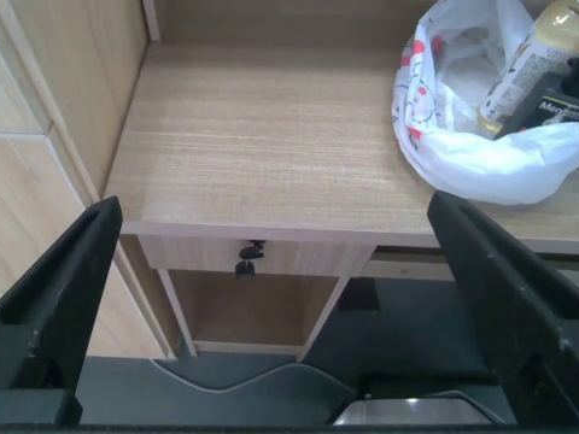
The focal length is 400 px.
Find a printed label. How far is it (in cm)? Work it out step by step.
Pixel: (541, 59)
Opposite edges: (501, 123), (552, 47)
Size in pixels = sqrt((552 - 501)**2 + (123 - 47)**2) = 92 px
True size ~ 9.9 cm
Distance from the camera = focal length * true size / size in pixels = 400 * 9.9 / 92 = 43.0 cm
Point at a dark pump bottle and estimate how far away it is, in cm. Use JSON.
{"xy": [567, 98], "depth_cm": 40.7}
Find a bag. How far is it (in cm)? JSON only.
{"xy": [508, 170], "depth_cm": 40.0}
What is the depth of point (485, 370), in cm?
106.0
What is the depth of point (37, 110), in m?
0.33
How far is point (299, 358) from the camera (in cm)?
103.4
